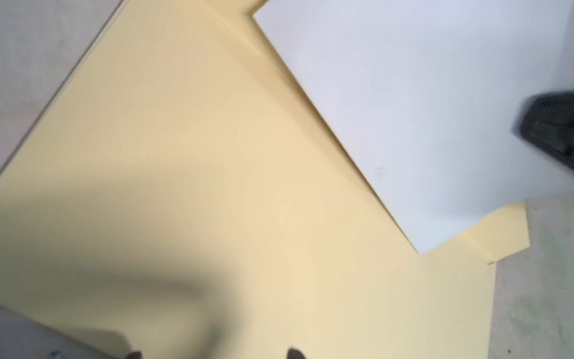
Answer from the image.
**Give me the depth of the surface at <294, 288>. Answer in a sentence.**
From the look of it, the surface at <294, 288> is 13.1 centimeters from the camera.

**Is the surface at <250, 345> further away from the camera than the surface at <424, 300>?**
no

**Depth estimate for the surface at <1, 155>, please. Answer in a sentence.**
From the lens, the surface at <1, 155> is about 7.8 centimeters away.

